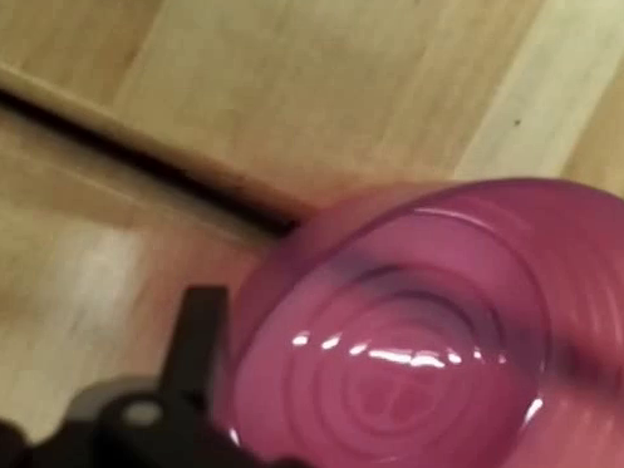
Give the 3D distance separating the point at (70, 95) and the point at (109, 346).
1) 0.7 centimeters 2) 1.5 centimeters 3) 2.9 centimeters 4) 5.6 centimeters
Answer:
4
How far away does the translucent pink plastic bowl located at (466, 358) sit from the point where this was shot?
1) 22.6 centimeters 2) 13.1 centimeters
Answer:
1
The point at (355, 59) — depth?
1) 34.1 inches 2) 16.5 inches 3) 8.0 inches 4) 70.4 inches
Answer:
3
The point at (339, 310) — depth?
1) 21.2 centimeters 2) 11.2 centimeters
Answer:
1
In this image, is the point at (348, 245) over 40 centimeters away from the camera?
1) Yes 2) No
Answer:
2
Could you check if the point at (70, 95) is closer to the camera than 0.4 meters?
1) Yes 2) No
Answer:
1
